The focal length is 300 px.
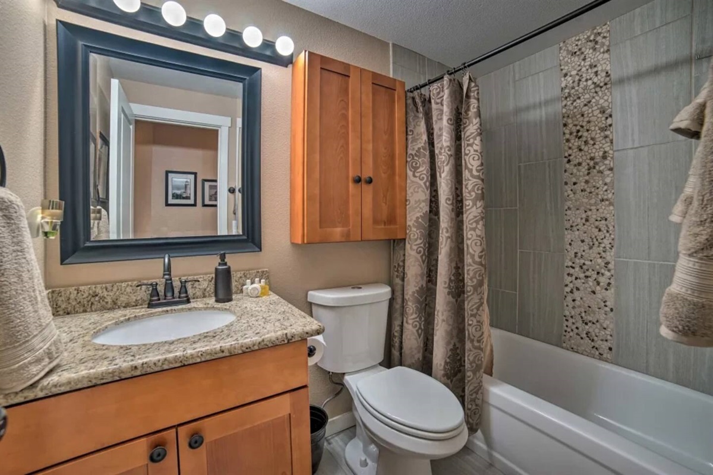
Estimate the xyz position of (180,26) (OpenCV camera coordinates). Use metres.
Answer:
(-0.72, -0.87, 1.25)

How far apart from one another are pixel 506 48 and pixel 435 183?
68 cm

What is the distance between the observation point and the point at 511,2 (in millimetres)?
1498

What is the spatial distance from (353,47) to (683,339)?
1.83 metres

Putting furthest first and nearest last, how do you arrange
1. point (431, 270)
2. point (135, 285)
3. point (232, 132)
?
point (431, 270)
point (232, 132)
point (135, 285)

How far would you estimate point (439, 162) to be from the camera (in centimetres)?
158

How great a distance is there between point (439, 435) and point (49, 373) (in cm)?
111

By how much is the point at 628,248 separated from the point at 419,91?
137 centimetres

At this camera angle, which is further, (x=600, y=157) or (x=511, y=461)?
(x=600, y=157)

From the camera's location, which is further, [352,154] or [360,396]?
[352,154]

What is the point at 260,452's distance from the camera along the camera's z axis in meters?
0.88

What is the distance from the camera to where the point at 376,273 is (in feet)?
5.98

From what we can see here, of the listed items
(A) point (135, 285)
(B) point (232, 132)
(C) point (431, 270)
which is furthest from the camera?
(C) point (431, 270)

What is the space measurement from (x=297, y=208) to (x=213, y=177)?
0.39 meters

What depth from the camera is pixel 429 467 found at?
1.27 metres

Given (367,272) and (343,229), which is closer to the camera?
(343,229)

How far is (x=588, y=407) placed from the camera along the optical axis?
1.61 m

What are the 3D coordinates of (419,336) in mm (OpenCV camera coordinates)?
(341, 541, 1652)

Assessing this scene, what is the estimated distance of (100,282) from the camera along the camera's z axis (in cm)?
115

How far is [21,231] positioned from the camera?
25.7 inches

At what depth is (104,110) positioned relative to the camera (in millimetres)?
1167

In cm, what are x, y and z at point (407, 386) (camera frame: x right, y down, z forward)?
(22, 65, 132)

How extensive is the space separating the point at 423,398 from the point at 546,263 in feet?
3.91
